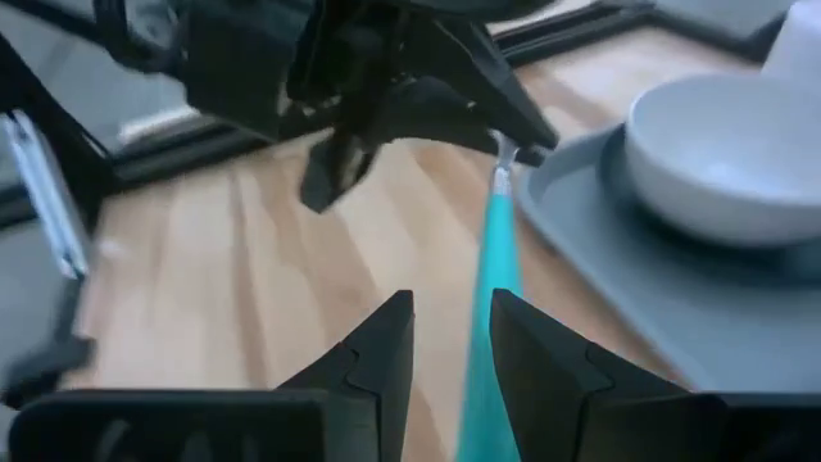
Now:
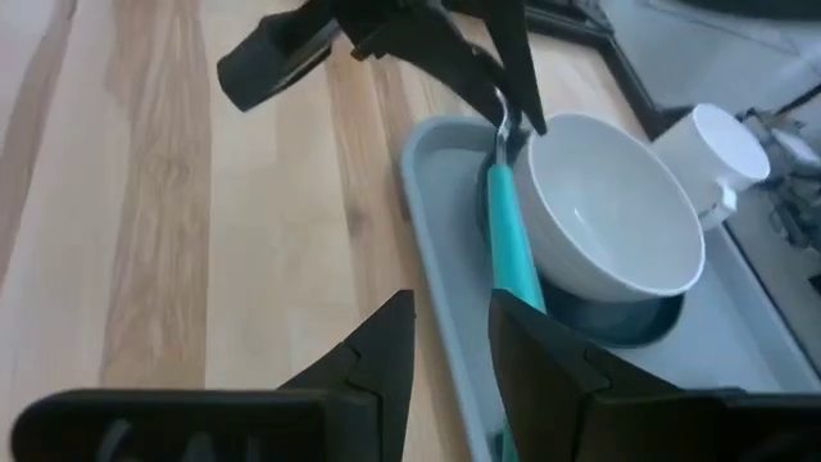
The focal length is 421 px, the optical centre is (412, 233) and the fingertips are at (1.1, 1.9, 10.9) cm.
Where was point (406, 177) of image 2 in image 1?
[534, 218]
